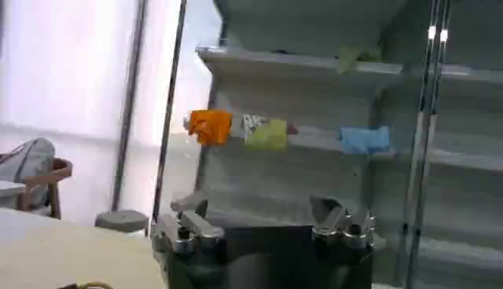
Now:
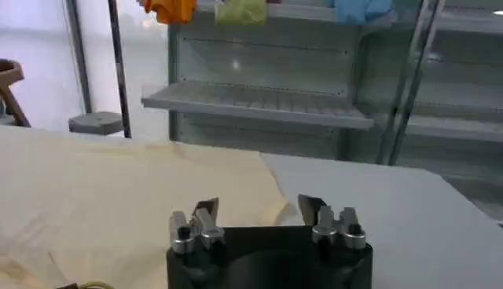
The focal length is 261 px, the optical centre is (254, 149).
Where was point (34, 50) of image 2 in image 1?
[86, 153]
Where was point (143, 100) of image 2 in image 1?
[172, 204]
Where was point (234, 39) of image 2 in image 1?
[257, 157]
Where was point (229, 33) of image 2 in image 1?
[252, 152]
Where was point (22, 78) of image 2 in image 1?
[70, 175]
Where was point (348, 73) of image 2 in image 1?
[358, 192]
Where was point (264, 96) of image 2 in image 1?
[281, 208]
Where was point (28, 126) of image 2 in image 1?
[59, 218]
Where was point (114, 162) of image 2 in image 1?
[158, 262]
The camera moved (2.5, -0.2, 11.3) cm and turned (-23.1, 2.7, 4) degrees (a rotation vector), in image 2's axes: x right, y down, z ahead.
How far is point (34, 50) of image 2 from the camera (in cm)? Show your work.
Same point in image 1: (86, 153)
Lens distortion: small
With the camera's turn undone = (86, 153) rotated by (23.1, -2.7, -4) degrees = (52, 55)
Parallax in x = 52 - 34 = 18 px
Pixels from centre = 52 - 254 = -202 px
Depth = (focal length * move right - pixels from centre * move ahead) / parallax = (261 * 2.5 - (-202) * 11.3) / 18 = (652.5 - (-2282.6)) / 18 = 2935.1 / 18 = 163.1 cm
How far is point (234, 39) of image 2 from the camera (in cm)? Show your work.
Same point in image 1: (257, 157)
Lens distortion: small
With the camera's turn undone = (257, 157) rotated by (23.1, -2.7, -4) degrees = (241, 47)
Parallax in y = 47 - 39 = 8 px, too small to triangulate
Depth: about 125.3 cm
